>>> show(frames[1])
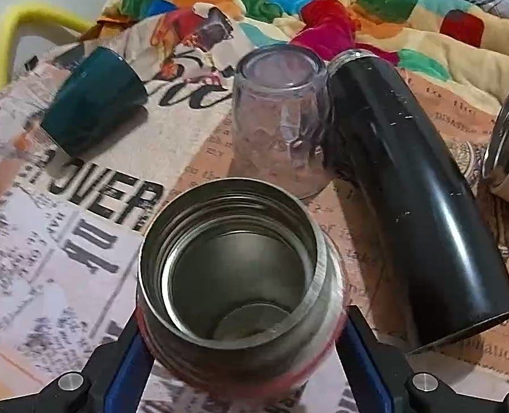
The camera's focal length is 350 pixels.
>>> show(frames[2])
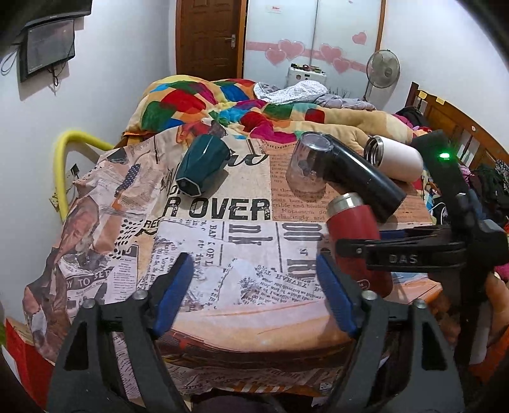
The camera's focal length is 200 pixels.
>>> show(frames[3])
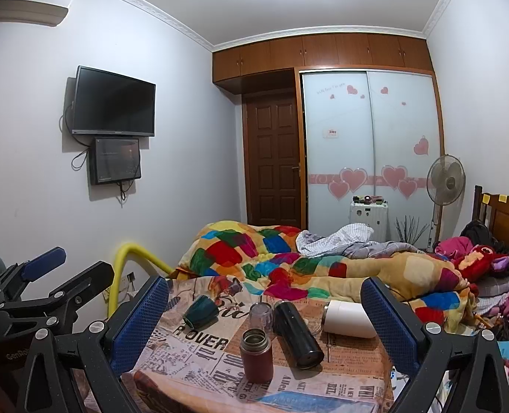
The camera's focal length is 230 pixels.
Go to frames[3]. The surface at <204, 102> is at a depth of two hundred thirty-five centimetres.
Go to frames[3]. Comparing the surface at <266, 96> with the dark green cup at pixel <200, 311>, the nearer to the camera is the dark green cup at pixel <200, 311>.
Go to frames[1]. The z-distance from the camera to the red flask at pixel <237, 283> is eleven centimetres.
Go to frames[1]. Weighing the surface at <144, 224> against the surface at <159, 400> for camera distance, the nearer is the surface at <159, 400>.
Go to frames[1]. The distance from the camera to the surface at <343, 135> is twenty-three centimetres.
